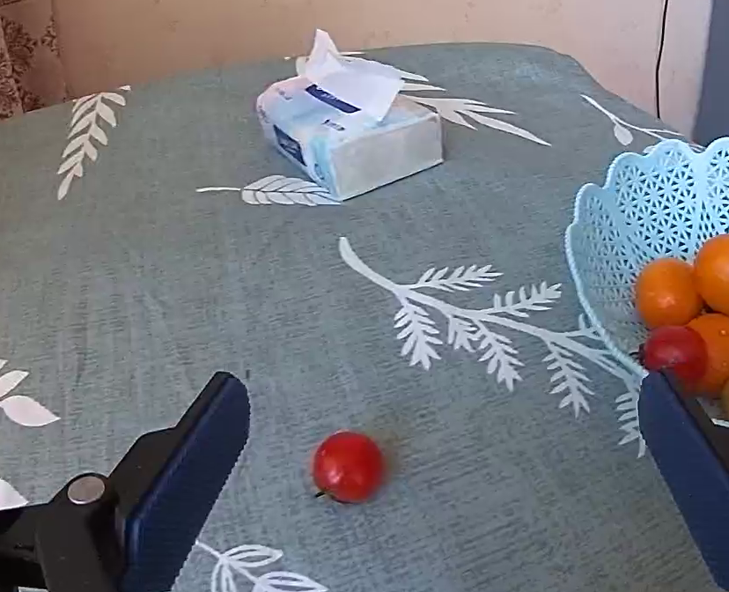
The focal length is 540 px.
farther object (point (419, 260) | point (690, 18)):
point (690, 18)
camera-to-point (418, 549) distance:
0.19 m
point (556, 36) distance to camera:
1.17 m
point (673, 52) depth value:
1.25 m
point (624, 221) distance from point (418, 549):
0.21 m
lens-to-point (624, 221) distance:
0.28 m
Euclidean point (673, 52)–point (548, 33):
0.43 m
